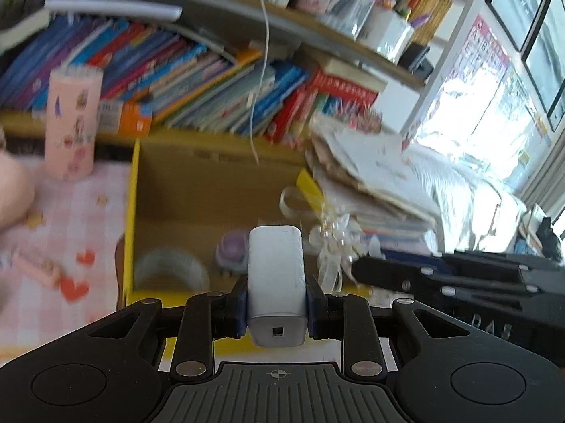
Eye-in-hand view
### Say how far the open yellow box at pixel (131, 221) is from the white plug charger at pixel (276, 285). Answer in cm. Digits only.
15.5

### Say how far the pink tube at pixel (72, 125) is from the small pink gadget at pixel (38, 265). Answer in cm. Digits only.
19.2

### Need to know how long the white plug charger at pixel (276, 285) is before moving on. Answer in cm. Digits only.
5.8

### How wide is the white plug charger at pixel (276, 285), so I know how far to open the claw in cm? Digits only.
2.5

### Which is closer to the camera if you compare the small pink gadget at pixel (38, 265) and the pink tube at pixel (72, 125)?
small pink gadget

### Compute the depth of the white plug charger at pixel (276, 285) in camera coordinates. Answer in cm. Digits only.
12.3

